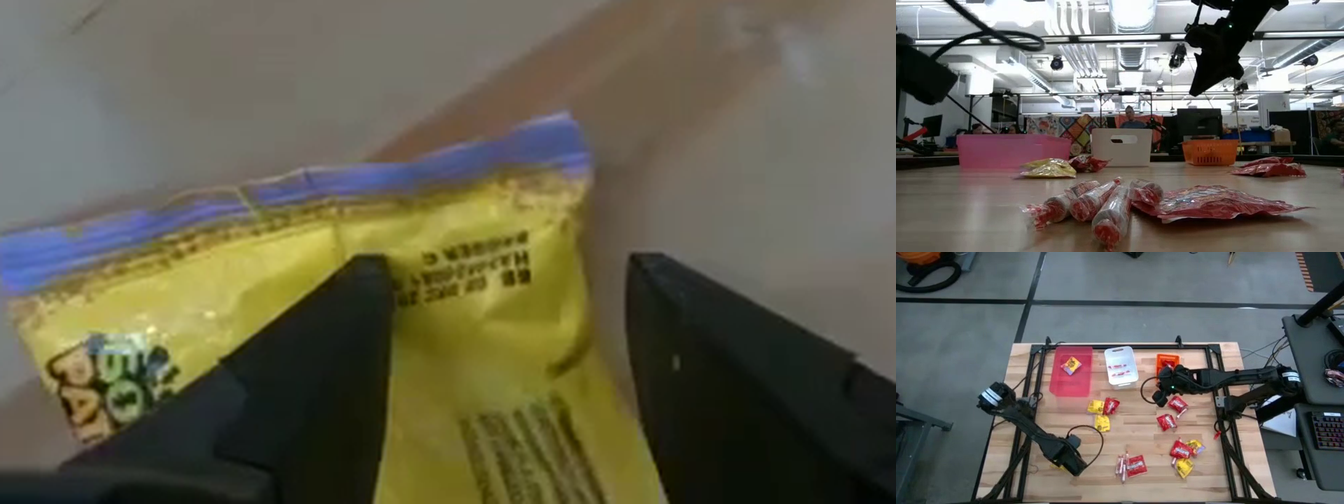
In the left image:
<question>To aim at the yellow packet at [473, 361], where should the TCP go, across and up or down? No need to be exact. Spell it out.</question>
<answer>zero centimetres to the left, one centimetre down</answer>
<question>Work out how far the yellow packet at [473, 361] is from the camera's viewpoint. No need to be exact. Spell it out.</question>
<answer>eleven centimetres</answer>
